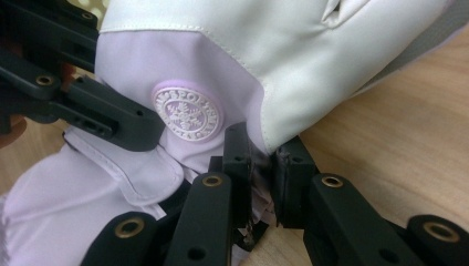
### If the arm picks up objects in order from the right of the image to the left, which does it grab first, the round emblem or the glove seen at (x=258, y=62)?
The glove.

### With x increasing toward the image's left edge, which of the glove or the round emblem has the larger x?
The round emblem.

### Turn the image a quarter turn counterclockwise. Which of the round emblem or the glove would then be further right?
The round emblem.

